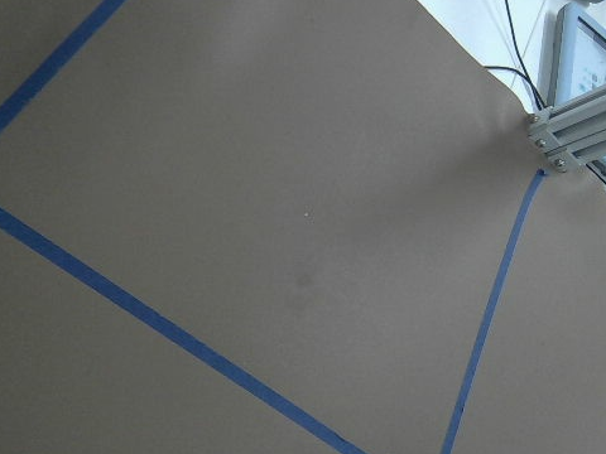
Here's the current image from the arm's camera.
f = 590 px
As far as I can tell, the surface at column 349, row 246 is 46.1 cm from the camera.
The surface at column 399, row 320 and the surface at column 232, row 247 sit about 15.3 cm from each other.
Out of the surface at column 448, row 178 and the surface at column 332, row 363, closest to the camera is the surface at column 332, row 363.
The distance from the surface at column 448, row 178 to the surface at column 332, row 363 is 21.2 cm.
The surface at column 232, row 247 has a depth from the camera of 40.8 cm.
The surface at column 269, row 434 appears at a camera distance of 39.0 cm.
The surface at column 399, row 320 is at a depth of 46.9 cm.
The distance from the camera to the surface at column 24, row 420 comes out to 31.7 cm.
